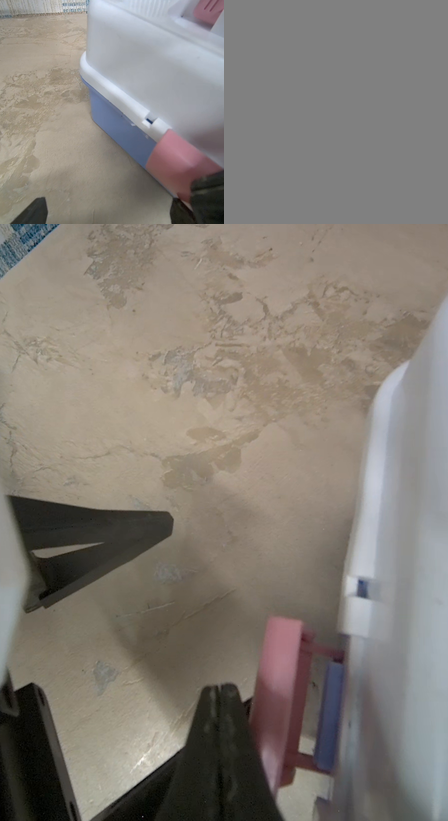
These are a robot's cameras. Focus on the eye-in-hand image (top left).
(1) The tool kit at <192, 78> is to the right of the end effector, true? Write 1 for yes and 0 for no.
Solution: 1
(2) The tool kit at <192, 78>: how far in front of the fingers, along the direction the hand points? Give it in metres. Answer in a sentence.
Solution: Only counting the approach direction, the tool kit at <192, 78> is forward of the fingertip plane by 0.016 m.
